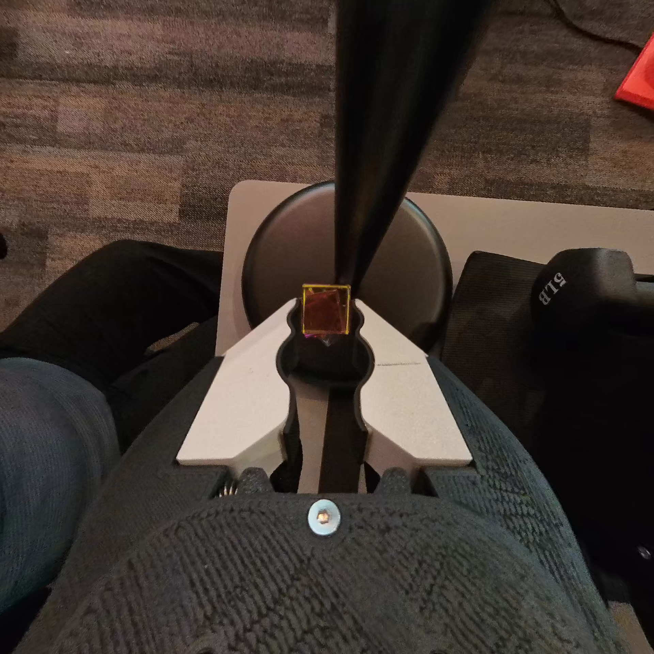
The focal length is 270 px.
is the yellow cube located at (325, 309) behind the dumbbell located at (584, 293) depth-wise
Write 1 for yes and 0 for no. 0
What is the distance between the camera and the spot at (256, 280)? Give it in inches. about 12.0 inches
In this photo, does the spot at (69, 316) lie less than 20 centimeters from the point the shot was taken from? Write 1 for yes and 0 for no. 0
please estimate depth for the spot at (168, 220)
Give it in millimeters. about 1038 millimeters
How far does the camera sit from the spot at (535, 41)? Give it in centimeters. about 102.1 centimeters
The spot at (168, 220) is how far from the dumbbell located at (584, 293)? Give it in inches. about 47.6 inches
